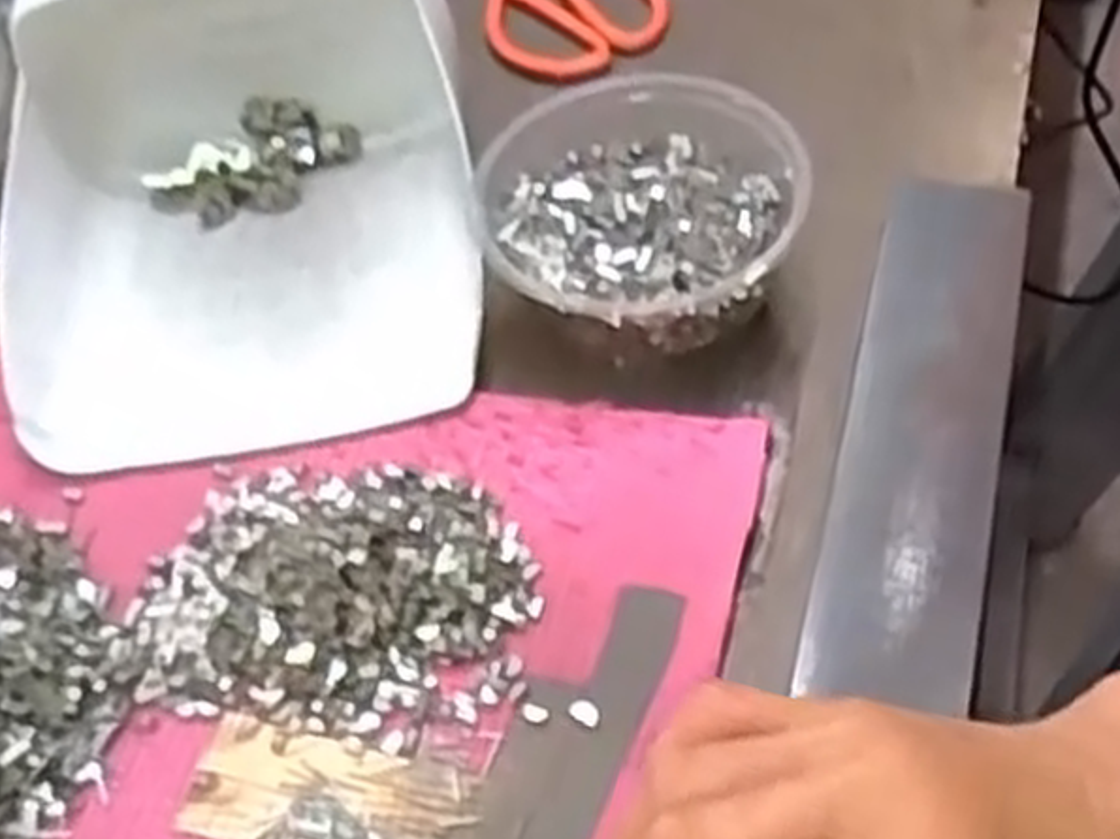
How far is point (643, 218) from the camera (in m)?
0.47
